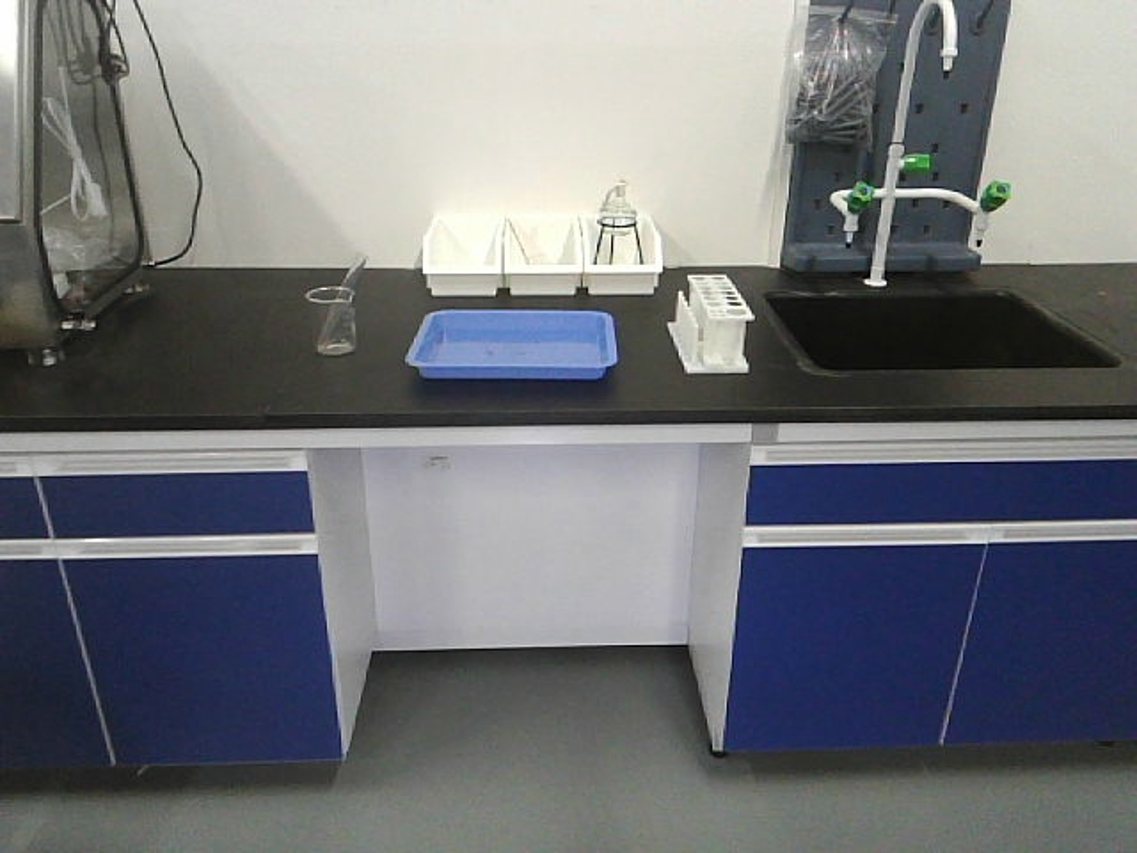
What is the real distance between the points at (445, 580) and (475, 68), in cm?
104.5
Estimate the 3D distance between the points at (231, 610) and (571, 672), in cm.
74.4
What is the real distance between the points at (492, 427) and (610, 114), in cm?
83.6
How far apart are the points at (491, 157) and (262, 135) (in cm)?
48.0
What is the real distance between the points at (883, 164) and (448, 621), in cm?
129.1
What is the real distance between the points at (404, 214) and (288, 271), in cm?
29.7
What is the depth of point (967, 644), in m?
1.494
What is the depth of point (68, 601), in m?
1.412
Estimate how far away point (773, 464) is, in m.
1.326
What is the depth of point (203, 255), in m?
1.933
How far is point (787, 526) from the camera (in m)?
1.378
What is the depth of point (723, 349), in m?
1.393
